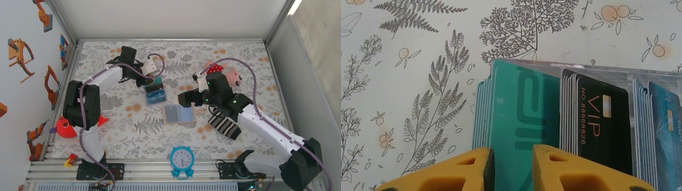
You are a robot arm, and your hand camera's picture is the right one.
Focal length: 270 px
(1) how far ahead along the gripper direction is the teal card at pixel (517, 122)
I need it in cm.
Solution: Roughly 2.7cm.
